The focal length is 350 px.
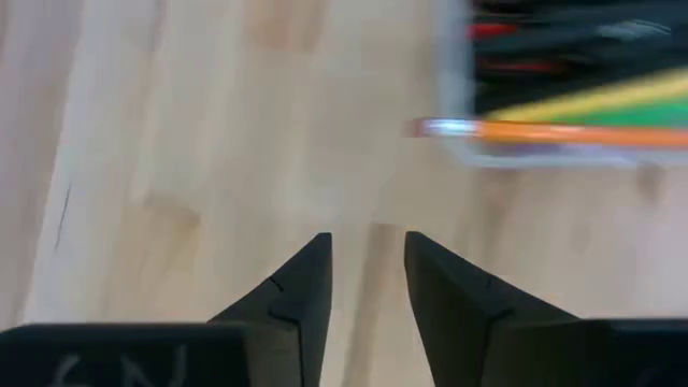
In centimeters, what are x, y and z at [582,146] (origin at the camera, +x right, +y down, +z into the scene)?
(11.5, -2.2, 16.5)

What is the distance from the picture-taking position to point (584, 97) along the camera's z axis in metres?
0.162

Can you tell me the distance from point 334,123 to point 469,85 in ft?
0.231

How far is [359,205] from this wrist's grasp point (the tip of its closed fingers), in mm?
73

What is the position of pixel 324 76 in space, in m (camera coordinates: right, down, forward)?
(-0.009, -0.062, 0.185)

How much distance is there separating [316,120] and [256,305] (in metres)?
0.135

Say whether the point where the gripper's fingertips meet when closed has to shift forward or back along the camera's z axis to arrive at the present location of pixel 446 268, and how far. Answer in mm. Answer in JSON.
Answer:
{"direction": "back", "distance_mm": 30}

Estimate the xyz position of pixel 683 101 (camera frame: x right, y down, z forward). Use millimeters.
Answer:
(158, -42, 160)

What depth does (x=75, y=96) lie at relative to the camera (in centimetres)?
19.7

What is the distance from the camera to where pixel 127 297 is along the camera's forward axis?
190 mm

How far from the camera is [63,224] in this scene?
19.5cm

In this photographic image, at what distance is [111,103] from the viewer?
0.641 ft

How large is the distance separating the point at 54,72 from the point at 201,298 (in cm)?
15.5

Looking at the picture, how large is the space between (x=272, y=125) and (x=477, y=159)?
10.8cm

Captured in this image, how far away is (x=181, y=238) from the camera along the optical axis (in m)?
0.188

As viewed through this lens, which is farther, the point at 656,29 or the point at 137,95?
the point at 137,95

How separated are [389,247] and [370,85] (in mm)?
85

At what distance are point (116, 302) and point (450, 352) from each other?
0.189 metres

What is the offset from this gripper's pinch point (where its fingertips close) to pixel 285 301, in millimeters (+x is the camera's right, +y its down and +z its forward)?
(-21, 1, -45)

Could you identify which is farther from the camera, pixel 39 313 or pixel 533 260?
pixel 39 313

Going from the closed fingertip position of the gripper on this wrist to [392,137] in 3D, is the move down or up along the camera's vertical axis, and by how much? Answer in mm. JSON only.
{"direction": "up", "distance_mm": 47}

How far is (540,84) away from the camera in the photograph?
0.540 feet

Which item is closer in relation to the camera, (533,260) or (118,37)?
(533,260)

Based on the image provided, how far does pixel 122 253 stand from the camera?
0.191 metres

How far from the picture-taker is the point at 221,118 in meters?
0.189
